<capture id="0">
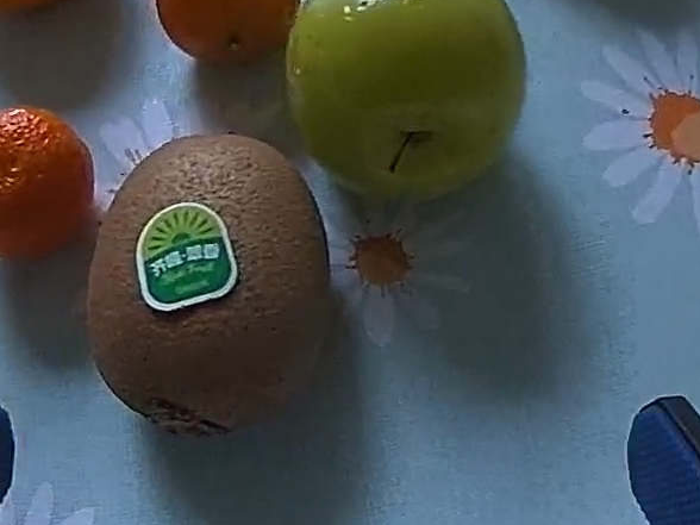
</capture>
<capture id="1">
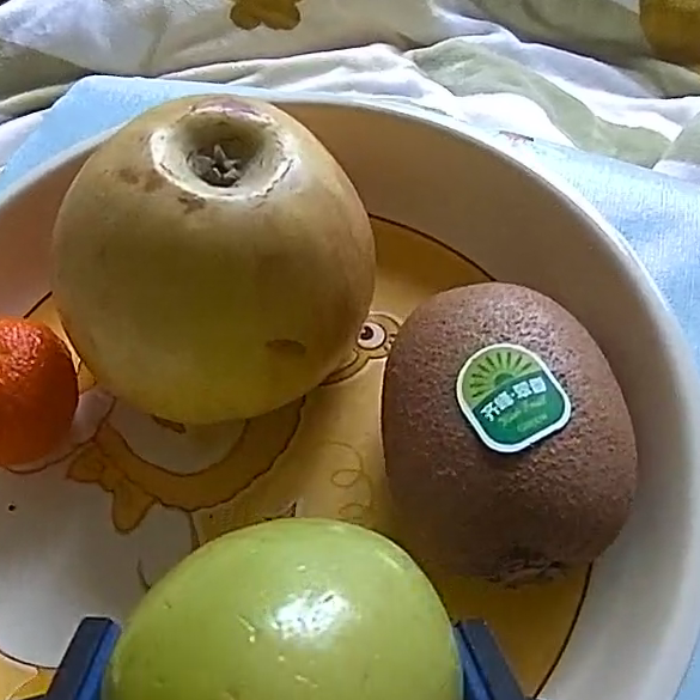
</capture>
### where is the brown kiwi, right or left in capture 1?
right

